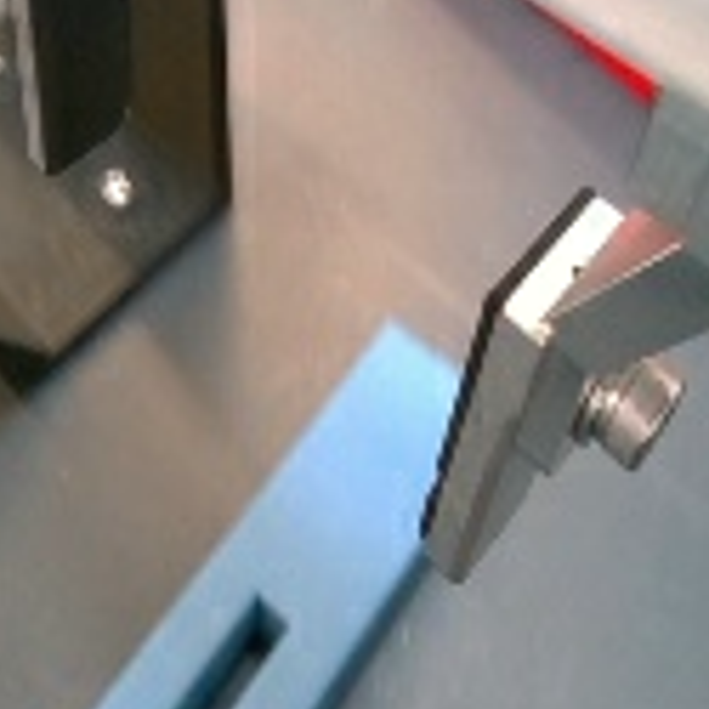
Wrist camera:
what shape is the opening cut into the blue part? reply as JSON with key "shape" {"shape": "rectangular slot"}
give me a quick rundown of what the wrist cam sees A metal gripper finger with a dark pad and a screw comes in from the right, next to a long blue piece lying on a gray surface. A dark, shiny angled part with a bright screw-like spot is at the upper left. There's also a bit of red at the top right, and the image is fairly blurry.
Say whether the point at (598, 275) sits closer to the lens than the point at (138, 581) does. yes
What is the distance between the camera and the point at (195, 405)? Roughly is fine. 0.26 m
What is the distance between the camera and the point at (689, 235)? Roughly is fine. 0.10 m
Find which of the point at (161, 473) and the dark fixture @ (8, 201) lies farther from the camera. the dark fixture @ (8, 201)
